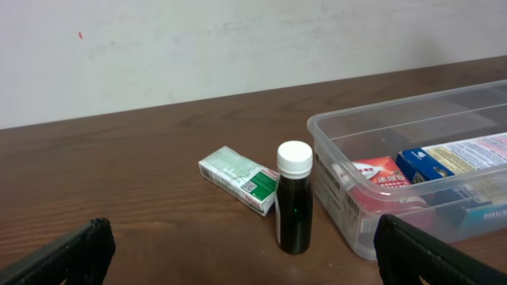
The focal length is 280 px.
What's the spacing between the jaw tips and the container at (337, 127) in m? 0.254
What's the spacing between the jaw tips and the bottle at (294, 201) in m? 0.155
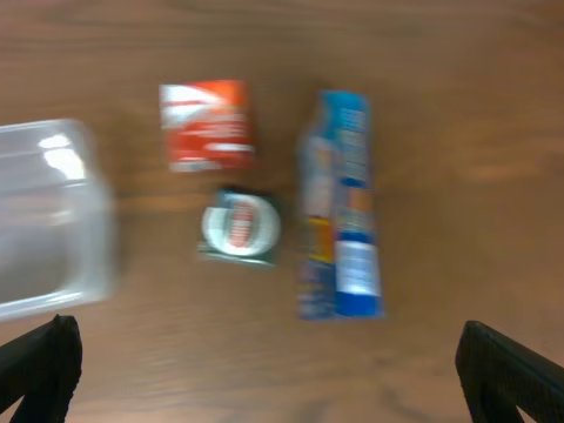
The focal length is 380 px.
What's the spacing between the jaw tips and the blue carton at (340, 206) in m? 0.184
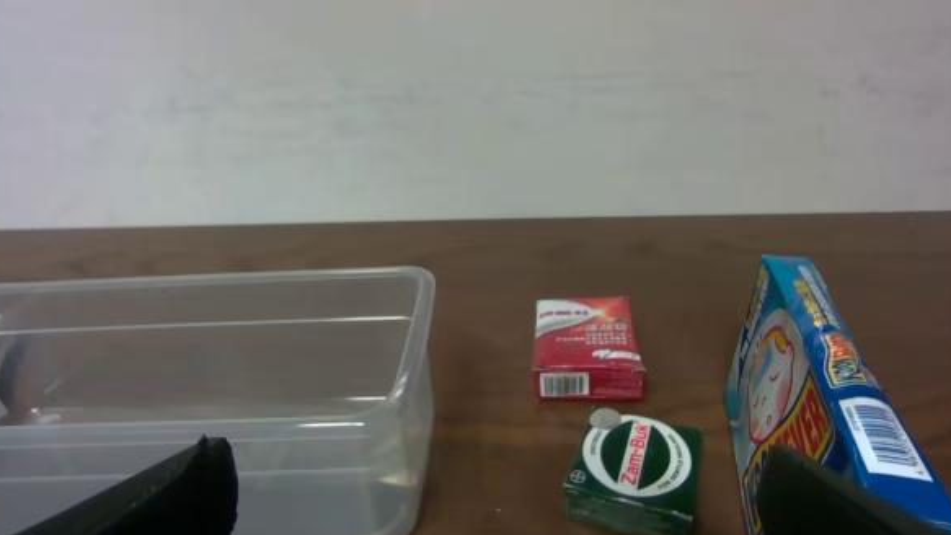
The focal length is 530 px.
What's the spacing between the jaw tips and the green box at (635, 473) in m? 0.193
